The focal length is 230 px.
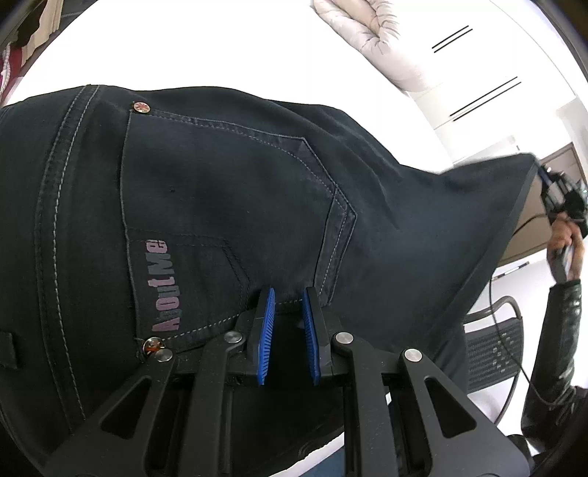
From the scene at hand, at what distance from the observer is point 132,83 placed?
4.79 inches

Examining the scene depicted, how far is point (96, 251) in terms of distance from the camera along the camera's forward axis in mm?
89

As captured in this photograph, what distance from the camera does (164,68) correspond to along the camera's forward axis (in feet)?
0.471
